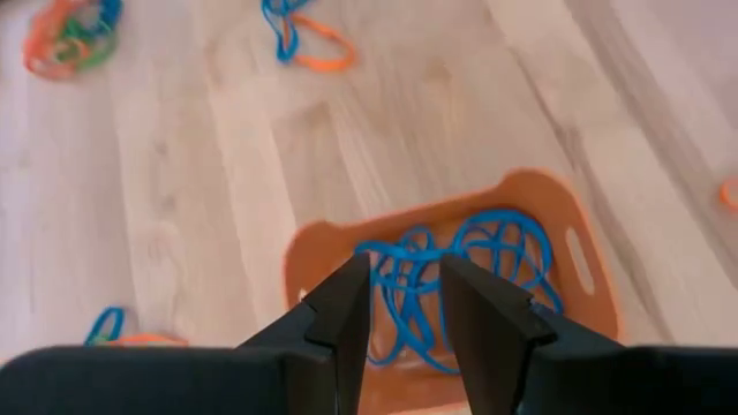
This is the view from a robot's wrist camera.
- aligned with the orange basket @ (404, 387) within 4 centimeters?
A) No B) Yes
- A
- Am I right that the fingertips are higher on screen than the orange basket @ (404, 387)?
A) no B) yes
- B
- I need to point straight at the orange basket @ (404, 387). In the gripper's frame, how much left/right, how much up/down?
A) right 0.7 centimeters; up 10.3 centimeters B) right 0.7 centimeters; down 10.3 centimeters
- B
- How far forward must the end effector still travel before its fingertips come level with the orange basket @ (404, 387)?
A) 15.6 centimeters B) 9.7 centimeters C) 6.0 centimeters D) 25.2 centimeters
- C
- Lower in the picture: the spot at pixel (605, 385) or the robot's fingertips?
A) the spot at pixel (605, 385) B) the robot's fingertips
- A
